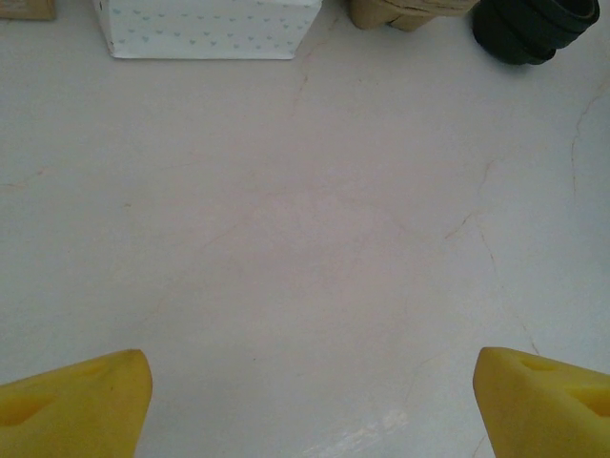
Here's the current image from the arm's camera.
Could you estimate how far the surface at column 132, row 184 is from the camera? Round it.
about 20 cm
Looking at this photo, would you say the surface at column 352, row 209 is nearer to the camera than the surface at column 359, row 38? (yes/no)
yes
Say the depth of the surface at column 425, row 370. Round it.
about 24 cm
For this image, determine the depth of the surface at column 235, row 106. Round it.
about 23 cm
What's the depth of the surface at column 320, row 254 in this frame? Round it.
about 23 cm
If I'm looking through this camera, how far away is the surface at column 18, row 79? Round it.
about 19 cm
